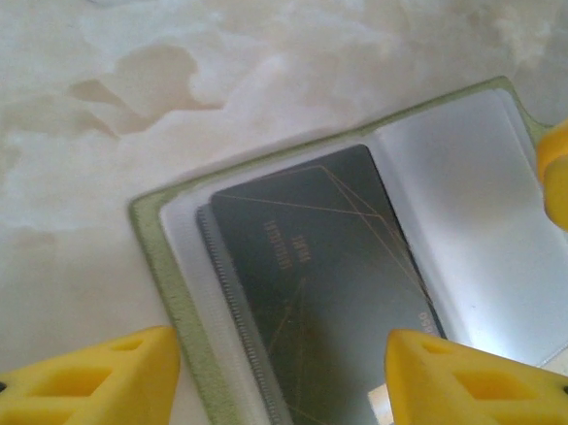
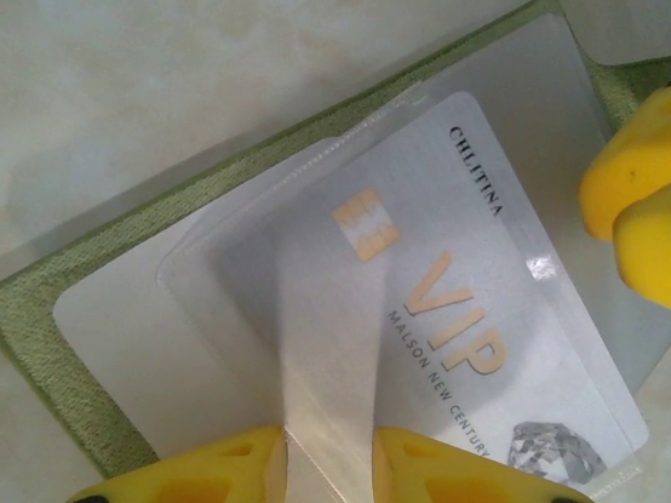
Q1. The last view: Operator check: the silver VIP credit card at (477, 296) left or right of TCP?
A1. Right.

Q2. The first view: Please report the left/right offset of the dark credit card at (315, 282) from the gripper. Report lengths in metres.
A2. Right 0.011 meters.

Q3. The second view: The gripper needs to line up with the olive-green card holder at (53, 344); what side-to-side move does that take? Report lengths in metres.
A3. Left 0.047 meters.

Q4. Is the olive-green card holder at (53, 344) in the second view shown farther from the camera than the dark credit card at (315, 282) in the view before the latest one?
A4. Nope.

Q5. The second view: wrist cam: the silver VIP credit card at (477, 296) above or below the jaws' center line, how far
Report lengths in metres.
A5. Up 0.025 meters.

